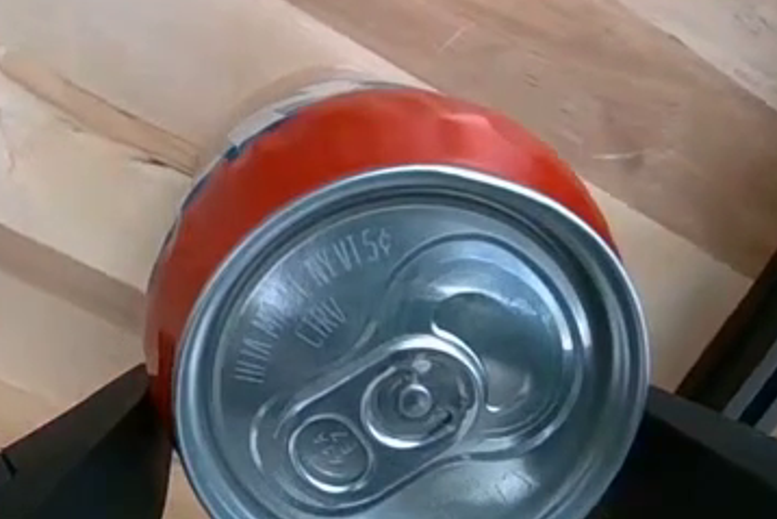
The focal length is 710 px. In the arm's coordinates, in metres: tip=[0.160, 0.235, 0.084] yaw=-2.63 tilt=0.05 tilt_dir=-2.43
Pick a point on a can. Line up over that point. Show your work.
Can: pixel (398, 335)
Where the gripper would land: (395, 390)
Gap right in the image ≈ -0.004 m
Gap up in the image ≈ 0.020 m
Image right, in the arm's axes = (cos(yaw), sin(yaw)) = (cos(-2.63), sin(-2.63)) = (-0.872, -0.490)
Image up, in the arm's axes = (-sin(yaw), cos(yaw)) = (0.490, -0.872)
Move = gap right * image right + gap up * image up = -0.004 * (-0.872, -0.490) + 0.020 * (0.490, -0.872) = (0.013, -0.015) m
Target = tip + move = (0.160, 0.235) + (0.013, -0.015) = (0.173, 0.220) m
Length of the move = sqrt(0.013^2 + (-0.015)^2) = 0.01985 m
Lined up before moving (within 0.02 m)? 0.01985 < 0.02, so yes
